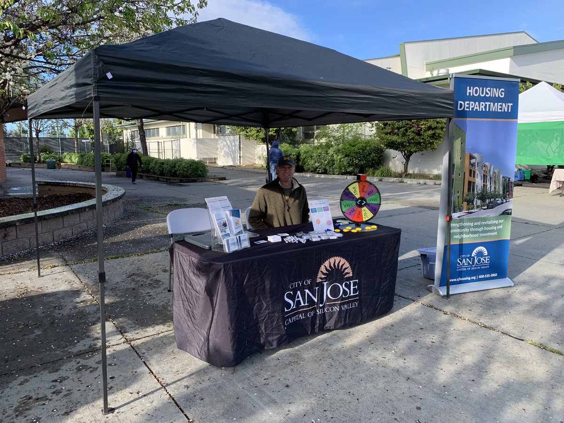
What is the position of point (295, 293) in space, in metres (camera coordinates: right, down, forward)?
(0.11, 0.66, 3.21)

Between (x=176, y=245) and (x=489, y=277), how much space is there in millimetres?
3579

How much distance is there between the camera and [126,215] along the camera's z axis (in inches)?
353

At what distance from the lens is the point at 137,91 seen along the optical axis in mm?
2590

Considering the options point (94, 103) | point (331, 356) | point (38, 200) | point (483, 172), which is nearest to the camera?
point (94, 103)

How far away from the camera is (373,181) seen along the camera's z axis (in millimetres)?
17109

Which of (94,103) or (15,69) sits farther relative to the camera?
(15,69)

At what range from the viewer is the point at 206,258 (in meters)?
2.86

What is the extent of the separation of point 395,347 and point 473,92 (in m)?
2.71

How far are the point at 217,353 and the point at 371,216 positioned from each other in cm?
194

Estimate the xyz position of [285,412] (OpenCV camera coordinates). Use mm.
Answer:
(25, 1249, 2471)

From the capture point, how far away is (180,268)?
3178mm

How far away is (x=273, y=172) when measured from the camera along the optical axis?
42.2 feet

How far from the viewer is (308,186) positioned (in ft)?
51.9

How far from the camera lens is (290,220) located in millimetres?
4242

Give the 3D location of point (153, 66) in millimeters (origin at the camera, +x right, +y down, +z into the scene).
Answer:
(-850, -963, 2639)

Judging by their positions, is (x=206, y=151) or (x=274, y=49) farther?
(x=206, y=151)

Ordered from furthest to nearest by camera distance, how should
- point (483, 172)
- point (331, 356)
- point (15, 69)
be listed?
point (15, 69), point (483, 172), point (331, 356)

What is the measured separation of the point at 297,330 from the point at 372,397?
2.79 feet

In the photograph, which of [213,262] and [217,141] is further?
[217,141]

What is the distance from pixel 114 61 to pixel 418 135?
586 inches

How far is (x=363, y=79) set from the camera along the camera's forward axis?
12.1ft

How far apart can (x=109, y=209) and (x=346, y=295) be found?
6049 millimetres
